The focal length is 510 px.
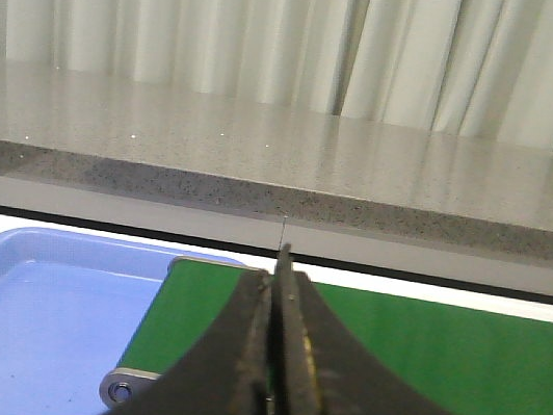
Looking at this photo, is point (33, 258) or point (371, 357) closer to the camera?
point (371, 357)

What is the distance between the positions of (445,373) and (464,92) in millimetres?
894

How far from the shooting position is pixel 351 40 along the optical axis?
3.620 ft

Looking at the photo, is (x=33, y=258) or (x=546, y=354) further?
(x=33, y=258)

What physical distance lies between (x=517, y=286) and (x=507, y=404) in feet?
1.107

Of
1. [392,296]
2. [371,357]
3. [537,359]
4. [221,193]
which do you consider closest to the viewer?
[371,357]

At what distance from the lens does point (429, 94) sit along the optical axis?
1124 mm

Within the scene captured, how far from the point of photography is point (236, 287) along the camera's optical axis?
4.34 inches

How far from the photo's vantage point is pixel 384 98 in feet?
3.735

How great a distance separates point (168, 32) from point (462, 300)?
84.5 centimetres

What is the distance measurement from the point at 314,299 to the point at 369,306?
336 mm

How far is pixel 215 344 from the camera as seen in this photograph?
0.084 meters

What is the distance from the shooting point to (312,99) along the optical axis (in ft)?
3.816

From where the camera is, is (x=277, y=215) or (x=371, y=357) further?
(x=277, y=215)

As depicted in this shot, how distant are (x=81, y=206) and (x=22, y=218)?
0.241 ft

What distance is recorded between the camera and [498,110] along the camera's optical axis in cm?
113.5

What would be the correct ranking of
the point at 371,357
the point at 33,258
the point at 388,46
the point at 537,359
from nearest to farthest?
the point at 371,357 → the point at 537,359 → the point at 33,258 → the point at 388,46

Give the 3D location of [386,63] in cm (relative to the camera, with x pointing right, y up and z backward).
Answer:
(24.3, 31.8, -112.0)

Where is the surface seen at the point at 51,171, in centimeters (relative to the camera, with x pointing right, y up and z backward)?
(-26.8, 4.4, -60.9)

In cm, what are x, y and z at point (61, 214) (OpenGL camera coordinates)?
(-26.7, -0.9, -63.7)

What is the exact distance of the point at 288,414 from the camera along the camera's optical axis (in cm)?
7.8

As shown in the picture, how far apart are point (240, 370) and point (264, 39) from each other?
110.9 cm

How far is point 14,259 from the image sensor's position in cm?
51.5
